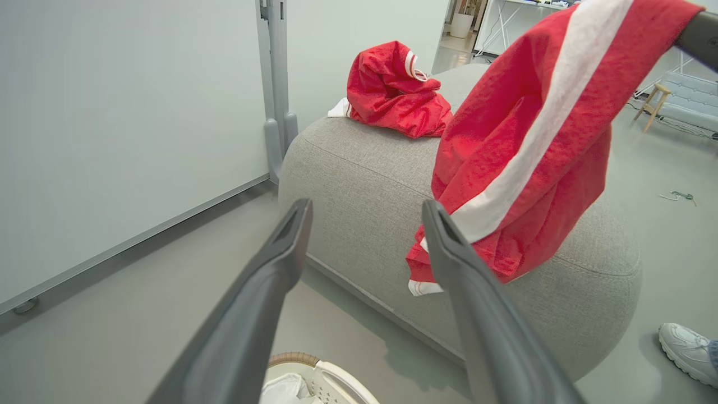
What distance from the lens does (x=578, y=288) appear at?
0.972ft

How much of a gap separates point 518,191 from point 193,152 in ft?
2.042

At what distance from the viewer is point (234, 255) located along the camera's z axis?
0.647 metres

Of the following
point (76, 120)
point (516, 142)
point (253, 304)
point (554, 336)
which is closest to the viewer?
point (253, 304)

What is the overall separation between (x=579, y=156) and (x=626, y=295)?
0.727 feet

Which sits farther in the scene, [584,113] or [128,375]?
[128,375]

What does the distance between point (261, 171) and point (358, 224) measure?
1.556 feet

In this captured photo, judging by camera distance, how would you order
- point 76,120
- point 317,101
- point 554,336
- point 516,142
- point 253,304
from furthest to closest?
point 317,101 > point 76,120 > point 554,336 > point 516,142 > point 253,304

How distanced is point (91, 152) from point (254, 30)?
0.394 metres

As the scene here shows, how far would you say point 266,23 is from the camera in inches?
23.79

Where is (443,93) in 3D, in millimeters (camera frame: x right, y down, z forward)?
(189, -222, 615)

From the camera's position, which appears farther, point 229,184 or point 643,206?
point 643,206

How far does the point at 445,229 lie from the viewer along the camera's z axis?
0.292 ft

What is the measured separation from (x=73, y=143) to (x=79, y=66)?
0.122 m

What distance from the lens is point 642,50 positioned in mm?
159

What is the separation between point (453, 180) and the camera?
25.8cm

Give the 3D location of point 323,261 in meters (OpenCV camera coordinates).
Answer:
(-0.067, 0.129, 0.507)

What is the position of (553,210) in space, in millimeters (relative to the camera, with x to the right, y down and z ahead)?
(167, 16, 233)

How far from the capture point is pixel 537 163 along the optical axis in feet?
0.669

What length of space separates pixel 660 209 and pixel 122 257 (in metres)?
1.866

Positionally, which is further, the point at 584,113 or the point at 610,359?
the point at 610,359

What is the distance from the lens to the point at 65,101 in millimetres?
387

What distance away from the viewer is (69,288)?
526 mm
